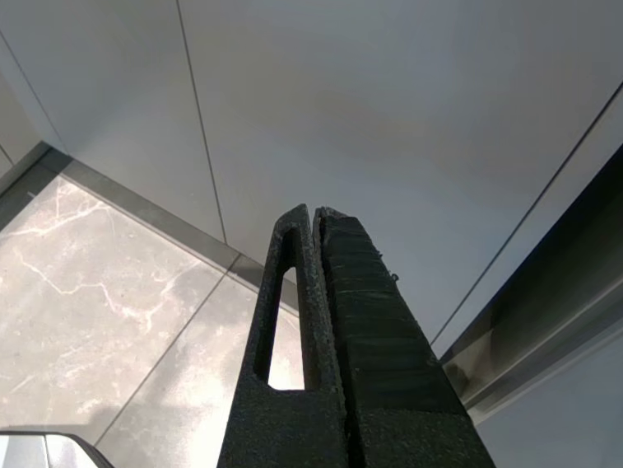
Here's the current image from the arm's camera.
- How far into the scene is point (x=256, y=72), counting from the camera (cm)?
- 45.1 centimeters
- How far into the scene is point (x=118, y=212), counting from the camera (cm)?
- 93.6 centimeters
- How far into the scene is point (x=11, y=169), counting from the camera (cm)?
- 86.2 centimeters
